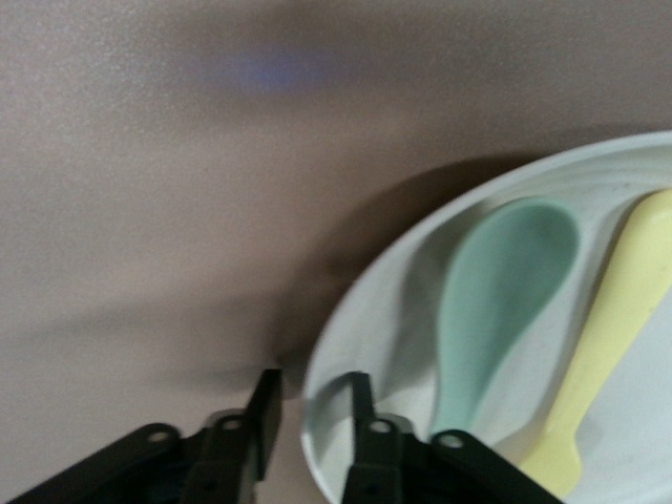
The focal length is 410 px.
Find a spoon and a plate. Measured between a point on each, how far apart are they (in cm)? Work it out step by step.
Spoon: pixel (495, 305), depth ≈ 13.8 cm
Plate: pixel (389, 347), depth ≈ 14.5 cm
Gap across the image ≈ 3.8 cm
Depth gap = 14.5 − 13.8 = 0.7 cm
Straight-line distance = √(gap across the image² + depth gap²) = √(3.8² + 0.7²) = 3.9 cm
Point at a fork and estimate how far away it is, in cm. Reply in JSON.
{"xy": [609, 347], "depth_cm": 14.9}
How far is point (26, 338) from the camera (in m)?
0.141
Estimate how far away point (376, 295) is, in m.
0.134
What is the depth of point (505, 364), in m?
0.155
